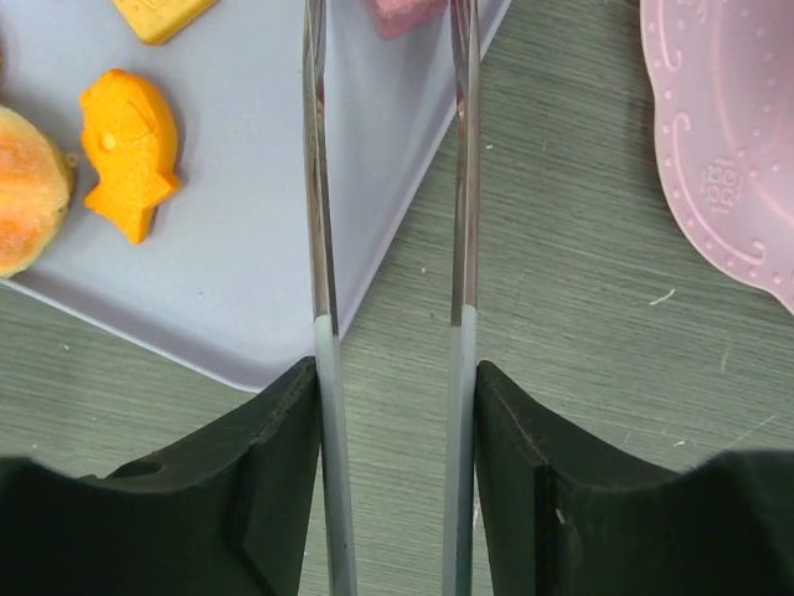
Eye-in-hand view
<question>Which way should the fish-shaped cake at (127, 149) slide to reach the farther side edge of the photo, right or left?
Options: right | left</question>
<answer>right</answer>
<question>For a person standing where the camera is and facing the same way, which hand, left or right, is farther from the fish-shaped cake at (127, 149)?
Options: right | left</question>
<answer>right</answer>
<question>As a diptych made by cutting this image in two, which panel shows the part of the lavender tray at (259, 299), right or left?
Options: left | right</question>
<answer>left</answer>
